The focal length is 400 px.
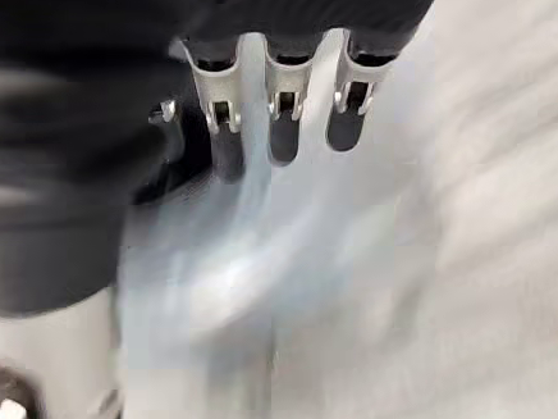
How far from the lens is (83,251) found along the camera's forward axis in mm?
92

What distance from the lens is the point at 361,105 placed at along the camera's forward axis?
182 millimetres

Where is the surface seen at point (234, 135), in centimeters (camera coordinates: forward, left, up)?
(19.3, 2.1, 3.5)

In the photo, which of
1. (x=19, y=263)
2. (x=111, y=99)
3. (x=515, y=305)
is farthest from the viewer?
(x=515, y=305)

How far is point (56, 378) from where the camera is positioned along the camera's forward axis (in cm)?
17.3

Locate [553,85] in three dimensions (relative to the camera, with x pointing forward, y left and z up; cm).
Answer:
(59.2, -37.0, 16.6)

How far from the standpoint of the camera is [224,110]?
0.176m

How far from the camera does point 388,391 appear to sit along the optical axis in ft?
1.763

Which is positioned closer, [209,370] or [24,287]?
[24,287]

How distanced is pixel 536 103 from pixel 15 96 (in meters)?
0.674

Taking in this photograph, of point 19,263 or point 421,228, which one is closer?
point 19,263

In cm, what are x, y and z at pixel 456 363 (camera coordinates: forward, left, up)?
(51.6, -22.4, -19.6)

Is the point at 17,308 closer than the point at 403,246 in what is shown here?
Yes

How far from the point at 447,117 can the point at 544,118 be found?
0.395 feet

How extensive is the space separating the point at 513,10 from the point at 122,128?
75.3 centimetres

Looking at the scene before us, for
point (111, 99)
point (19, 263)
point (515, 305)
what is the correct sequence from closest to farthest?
point (111, 99)
point (19, 263)
point (515, 305)

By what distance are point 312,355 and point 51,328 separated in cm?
49.8

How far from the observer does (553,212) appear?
533 millimetres

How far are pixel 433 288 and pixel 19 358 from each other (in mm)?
514

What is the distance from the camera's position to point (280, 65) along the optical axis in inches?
6.32

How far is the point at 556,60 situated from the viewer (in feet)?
1.978

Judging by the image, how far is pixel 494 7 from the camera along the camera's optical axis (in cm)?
67.5

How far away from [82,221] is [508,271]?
56.3cm
